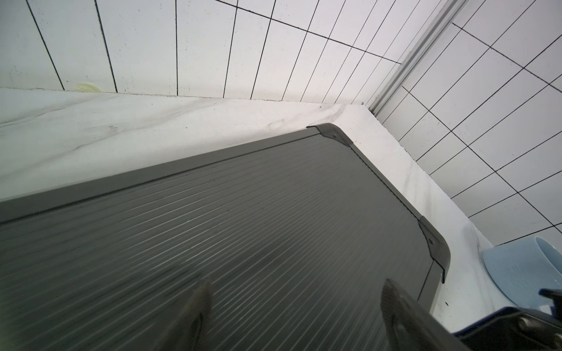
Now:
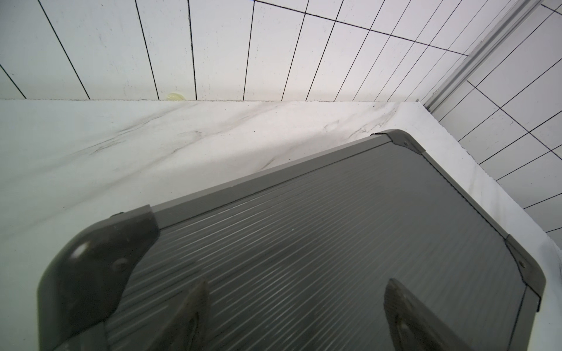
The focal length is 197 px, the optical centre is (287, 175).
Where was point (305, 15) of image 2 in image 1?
[237, 9]
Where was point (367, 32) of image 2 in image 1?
[305, 34]
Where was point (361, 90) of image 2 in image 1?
[307, 91]
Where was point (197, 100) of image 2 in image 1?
[116, 93]
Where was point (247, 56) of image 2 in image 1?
[175, 47]
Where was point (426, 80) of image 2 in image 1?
[367, 84]
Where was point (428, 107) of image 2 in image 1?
[373, 110]
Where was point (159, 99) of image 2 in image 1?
[63, 89]
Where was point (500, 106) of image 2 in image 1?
[429, 109]
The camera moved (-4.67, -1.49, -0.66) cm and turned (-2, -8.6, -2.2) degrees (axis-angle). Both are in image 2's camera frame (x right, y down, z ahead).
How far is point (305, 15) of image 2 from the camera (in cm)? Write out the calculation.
In image 1: (237, 9)
Lens distortion: small, but non-square pixels can throw off triangulation
Depth ≈ 28.8 cm
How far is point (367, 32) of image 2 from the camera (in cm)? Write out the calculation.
In image 1: (305, 34)
Lens distortion: small, but non-square pixels can throw off triangulation
Depth ≈ 35.1 cm
